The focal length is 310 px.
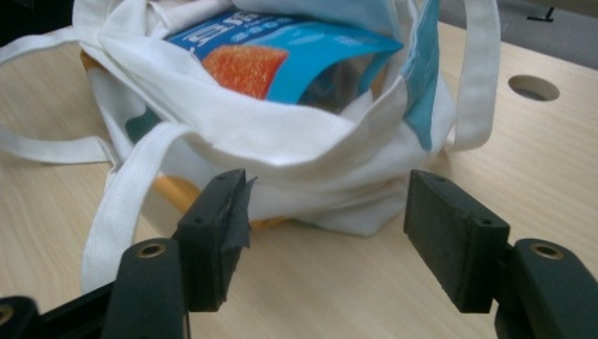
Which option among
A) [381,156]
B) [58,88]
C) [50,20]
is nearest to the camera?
[381,156]

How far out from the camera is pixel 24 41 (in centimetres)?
23.0

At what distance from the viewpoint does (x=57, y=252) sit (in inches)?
8.48

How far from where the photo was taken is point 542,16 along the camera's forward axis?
80.88 inches

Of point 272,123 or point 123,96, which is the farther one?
point 123,96

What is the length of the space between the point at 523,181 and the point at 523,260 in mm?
232

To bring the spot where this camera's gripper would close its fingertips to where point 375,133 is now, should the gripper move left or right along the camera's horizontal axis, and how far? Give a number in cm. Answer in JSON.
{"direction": "right", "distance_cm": 3.0}

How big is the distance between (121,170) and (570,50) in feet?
7.986

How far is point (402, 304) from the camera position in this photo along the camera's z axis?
0.619ft

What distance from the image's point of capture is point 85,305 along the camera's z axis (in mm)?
61

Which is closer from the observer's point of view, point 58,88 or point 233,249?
point 233,249

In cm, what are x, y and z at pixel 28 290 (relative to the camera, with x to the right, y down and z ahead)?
(-17.5, 7.9, 19.8)

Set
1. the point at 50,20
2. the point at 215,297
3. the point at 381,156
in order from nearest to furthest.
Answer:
the point at 215,297
the point at 381,156
the point at 50,20

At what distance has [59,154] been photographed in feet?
0.882

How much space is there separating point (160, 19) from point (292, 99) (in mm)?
192

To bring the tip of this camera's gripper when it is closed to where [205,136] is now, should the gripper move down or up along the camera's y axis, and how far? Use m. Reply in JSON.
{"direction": "up", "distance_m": 0.025}

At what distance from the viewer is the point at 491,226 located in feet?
0.224

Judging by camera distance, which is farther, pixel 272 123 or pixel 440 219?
pixel 272 123

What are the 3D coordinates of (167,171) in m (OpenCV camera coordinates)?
(-0.083, 0.002, 0.194)

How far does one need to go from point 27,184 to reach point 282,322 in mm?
243

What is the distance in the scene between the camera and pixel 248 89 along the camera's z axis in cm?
19.9

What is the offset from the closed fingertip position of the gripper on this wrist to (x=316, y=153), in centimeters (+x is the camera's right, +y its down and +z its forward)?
(0.1, -1.5, 4.6)

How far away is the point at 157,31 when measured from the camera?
0.279 metres

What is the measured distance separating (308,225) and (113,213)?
5.61 inches

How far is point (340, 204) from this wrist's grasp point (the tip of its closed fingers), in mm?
80

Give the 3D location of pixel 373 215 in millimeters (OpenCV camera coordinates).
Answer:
(51, 32, 211)

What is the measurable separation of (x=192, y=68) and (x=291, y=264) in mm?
148
